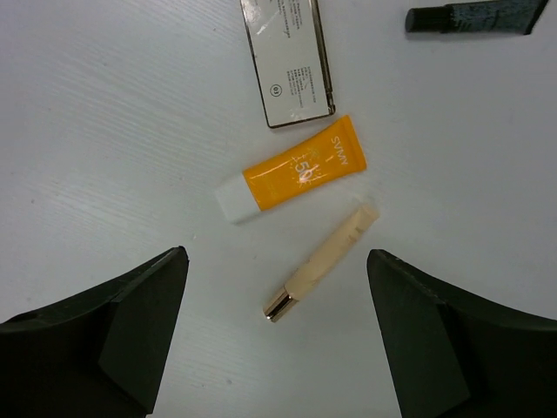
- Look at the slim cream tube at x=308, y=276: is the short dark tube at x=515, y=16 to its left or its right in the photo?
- right
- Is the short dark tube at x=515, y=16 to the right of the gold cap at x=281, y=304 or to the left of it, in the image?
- right
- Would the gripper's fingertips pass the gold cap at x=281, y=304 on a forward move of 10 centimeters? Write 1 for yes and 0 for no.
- 1
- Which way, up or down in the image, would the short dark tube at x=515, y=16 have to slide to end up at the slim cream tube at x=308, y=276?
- down
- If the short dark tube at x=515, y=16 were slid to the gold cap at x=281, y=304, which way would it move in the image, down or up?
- down
